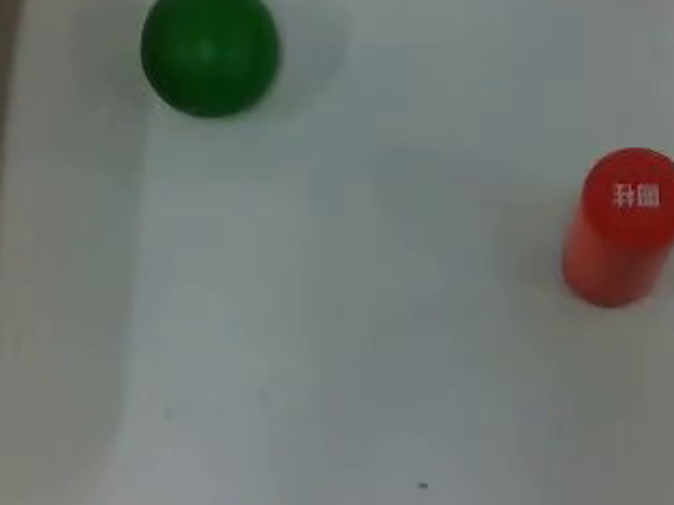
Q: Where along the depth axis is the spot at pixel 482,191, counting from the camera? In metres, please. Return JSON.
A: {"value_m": 0.410}
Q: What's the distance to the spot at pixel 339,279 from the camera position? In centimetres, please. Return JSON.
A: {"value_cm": 40.4}
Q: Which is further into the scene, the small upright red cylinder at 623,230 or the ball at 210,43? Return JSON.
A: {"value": "ball"}
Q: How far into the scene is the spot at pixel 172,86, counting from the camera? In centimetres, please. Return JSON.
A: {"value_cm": 40.4}
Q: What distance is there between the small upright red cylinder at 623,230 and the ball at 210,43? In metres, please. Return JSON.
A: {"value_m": 0.139}
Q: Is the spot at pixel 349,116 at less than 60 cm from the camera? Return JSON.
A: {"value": true}
